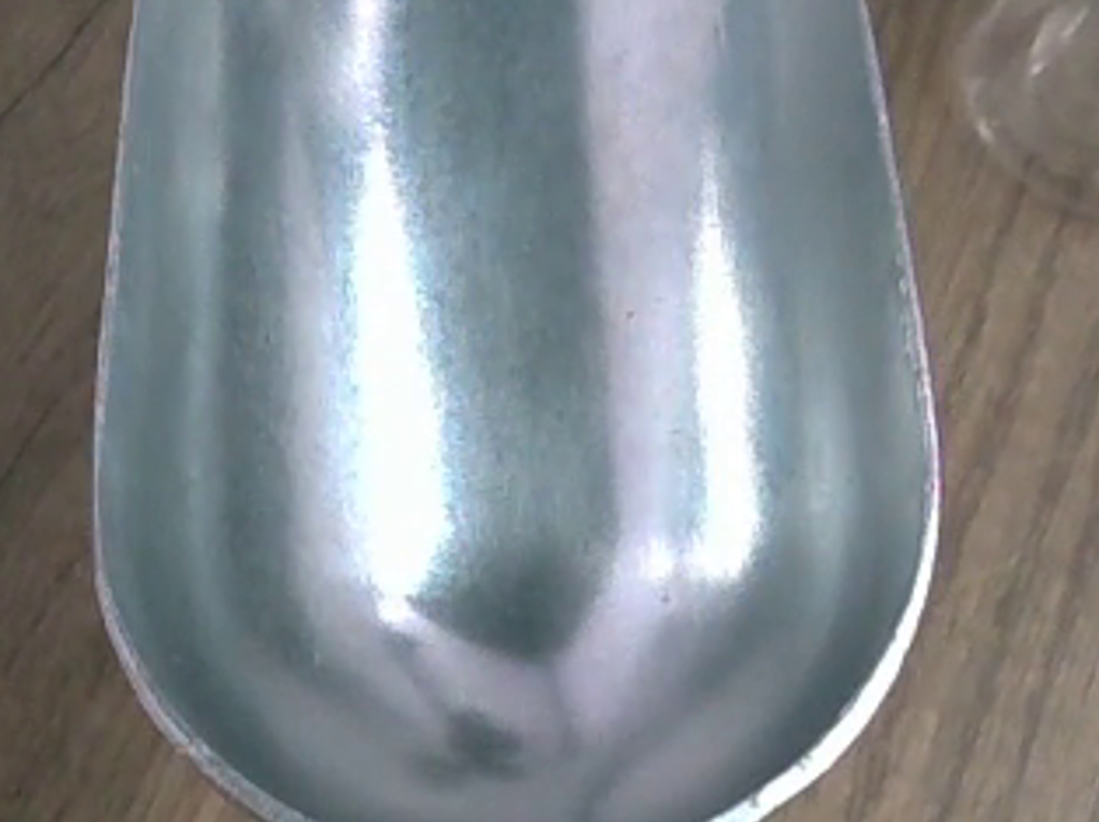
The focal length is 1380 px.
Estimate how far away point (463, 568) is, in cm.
10.3
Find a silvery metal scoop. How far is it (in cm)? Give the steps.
Pixel: (516, 484)
Endpoints: (99, 566), (933, 511)
Size in pixels = √((933 - 99)² + (566 - 511)²) = 836 px
Physical size ≈ 5.8 cm
Depth = focal length · physical size / size in pixels = 1380 · 5.8 / 836 = 9.6 cm
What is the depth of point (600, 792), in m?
0.09
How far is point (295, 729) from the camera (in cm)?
9.7
